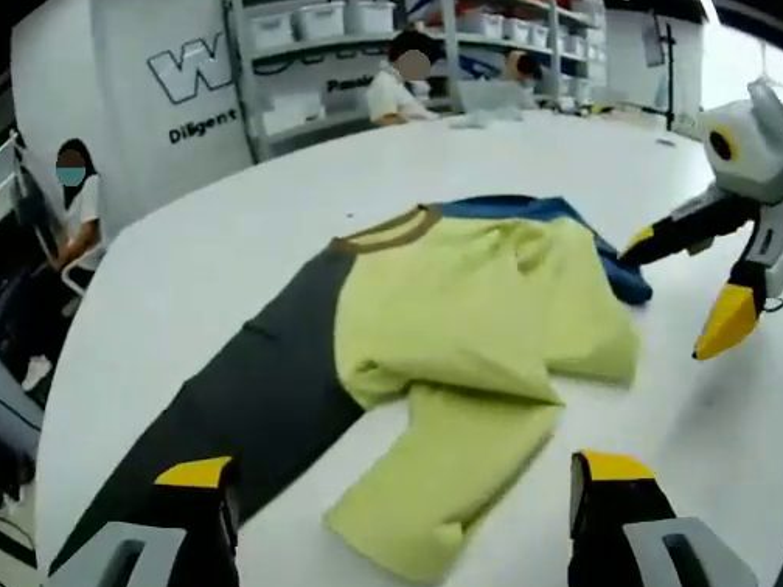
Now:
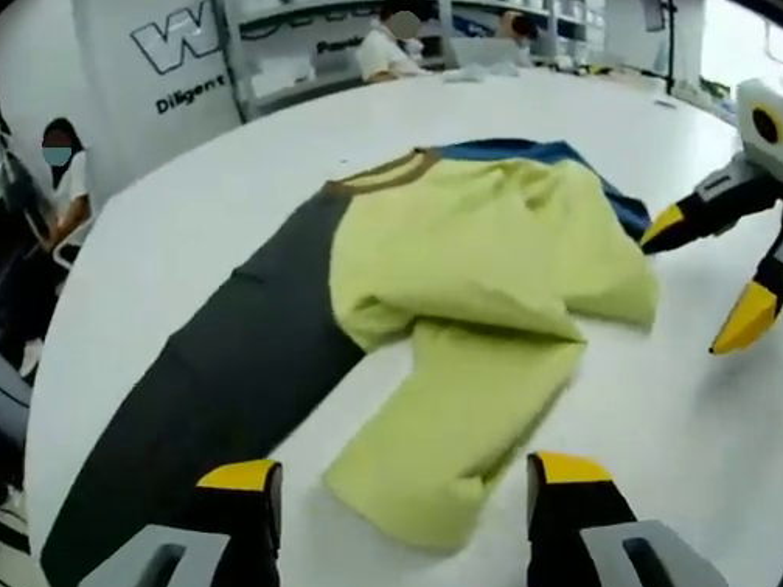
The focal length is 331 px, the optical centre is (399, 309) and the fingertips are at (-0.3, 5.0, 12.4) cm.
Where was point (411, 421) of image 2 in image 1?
[404, 473]
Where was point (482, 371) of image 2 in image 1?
[469, 430]
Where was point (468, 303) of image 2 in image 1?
[458, 369]
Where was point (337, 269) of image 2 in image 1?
[342, 327]
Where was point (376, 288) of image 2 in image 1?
[376, 352]
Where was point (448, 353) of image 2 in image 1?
[439, 412]
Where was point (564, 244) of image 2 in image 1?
[554, 305]
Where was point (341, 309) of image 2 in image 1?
[343, 370]
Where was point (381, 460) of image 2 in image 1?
[377, 506]
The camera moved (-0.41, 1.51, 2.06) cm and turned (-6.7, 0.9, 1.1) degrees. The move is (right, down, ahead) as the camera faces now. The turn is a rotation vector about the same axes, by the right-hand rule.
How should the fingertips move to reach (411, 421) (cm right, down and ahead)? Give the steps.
Match in image 1: (404, 473)
Lens distortion: small
With the camera's turn undone = (404, 473) rotated by (6.7, -0.9, -1.1) degrees = (401, 427)
Disparity in x = 401 - 411 = -10 px
Pixels from centre = 401 - 399 = 2 px
Depth = (focal length * move right - pixels from centre * move ahead) / disparity = (331 * (-0.41) - 2 * 2.06) / (-10) = (-135.71 - 4.12) / (-10) = -139.83 / (-10) = 14.0 cm
Right of the camera: about 0.5 cm
Down from the camera: about 5.0 cm
Offset = (right, down, depth) - fingertips = (0.5, 5.0, 14.0) - (-0.3, 5.0, 12.4) = (0.8, 0.0, 1.6) cm
Would closing now pinch that exact spot? no
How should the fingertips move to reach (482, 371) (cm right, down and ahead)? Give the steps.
Match in image 1: (469, 430)
Lens distortion: too large to triangulate
Estimated depth: about 16.1 cm
Right of the camera: about 4.2 cm
Down from the camera: about 3.1 cm
Offset = (right, down, depth) - fingertips = (4.2, 3.1, 16.1) - (-0.3, 5.0, 12.4) = (4.5, -1.9, 3.7) cm
Would closing now pinch that exact spot? no
